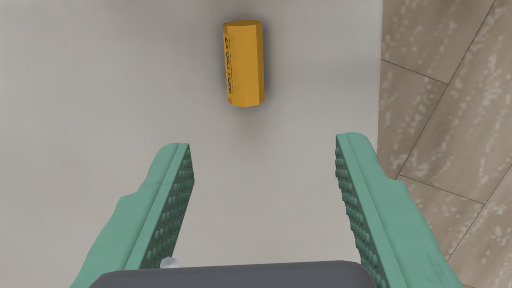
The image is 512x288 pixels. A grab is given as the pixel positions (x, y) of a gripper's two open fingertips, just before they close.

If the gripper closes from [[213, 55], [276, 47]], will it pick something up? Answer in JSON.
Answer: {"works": true}

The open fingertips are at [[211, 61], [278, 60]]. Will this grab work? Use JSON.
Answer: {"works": true}

